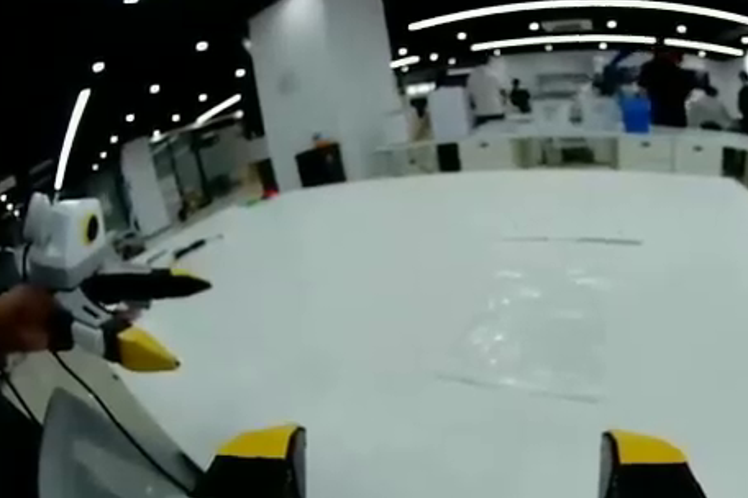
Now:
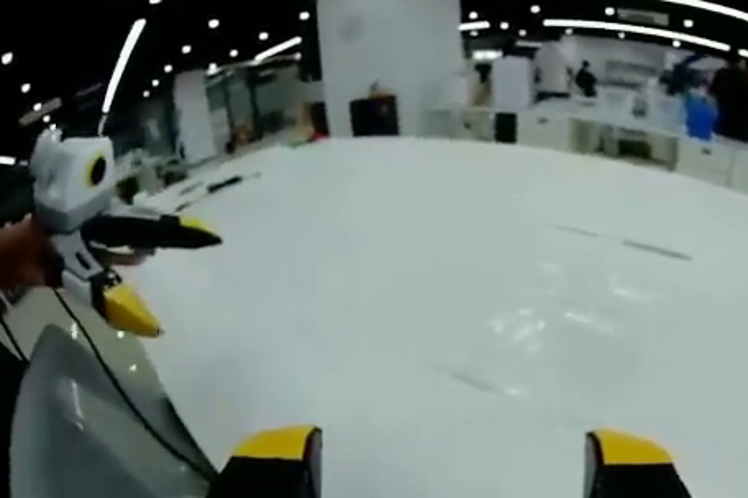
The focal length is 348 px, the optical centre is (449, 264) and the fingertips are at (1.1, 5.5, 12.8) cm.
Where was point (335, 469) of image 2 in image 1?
[321, 478]
